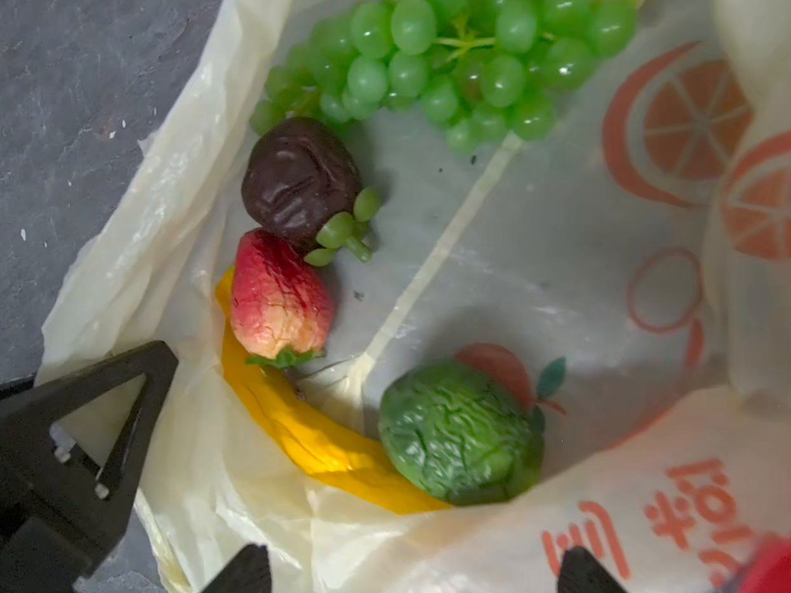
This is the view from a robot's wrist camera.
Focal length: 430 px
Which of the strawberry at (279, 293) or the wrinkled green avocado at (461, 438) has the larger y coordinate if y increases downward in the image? the wrinkled green avocado
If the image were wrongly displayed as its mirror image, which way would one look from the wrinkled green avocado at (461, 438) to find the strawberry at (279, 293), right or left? right
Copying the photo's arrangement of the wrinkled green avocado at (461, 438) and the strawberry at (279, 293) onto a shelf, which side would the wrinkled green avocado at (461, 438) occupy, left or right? right
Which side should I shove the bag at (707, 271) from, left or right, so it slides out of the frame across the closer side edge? left
